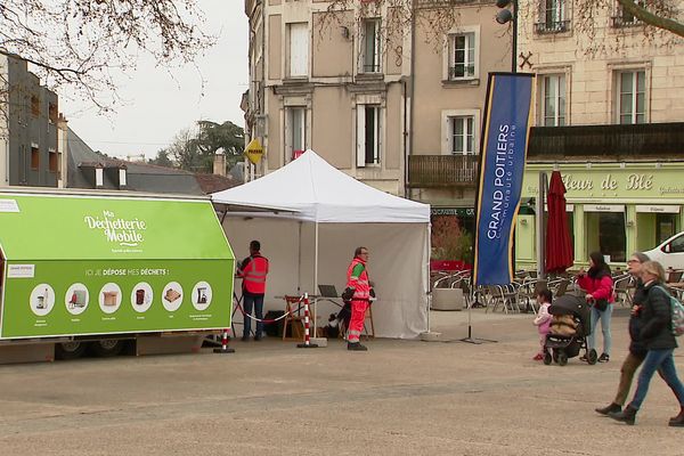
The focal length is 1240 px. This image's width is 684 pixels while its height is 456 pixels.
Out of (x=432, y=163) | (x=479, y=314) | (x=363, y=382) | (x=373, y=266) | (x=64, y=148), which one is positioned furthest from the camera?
(x=64, y=148)

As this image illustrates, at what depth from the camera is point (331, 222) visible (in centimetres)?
1967

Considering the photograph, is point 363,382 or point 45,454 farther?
point 363,382

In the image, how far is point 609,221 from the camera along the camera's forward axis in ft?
136

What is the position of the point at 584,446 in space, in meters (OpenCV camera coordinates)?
(2.05, 1.85, 10.48)

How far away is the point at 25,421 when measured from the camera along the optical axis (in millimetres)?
11555

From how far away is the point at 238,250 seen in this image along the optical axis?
21984mm

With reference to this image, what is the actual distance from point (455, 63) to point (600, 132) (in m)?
7.35

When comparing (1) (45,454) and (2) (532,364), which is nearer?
(1) (45,454)

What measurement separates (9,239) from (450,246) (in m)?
21.5

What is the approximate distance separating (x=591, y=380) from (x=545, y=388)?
125 centimetres

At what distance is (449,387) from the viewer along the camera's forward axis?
48.1 ft

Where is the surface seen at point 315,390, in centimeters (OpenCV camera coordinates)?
(-31, 186, 1418)

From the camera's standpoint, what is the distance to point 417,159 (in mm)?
46156

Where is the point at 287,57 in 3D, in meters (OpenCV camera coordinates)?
(-2.10, -6.61, 47.94)

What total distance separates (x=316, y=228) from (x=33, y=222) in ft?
16.1

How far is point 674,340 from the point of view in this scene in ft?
37.8

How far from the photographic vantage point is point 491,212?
20828 millimetres

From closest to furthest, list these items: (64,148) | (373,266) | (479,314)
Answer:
(373,266) < (479,314) < (64,148)

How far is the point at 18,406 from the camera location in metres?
12.6

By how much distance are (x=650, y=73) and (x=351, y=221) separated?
23312 mm

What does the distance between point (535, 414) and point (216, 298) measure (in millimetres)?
7315

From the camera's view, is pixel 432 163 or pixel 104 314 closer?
pixel 104 314
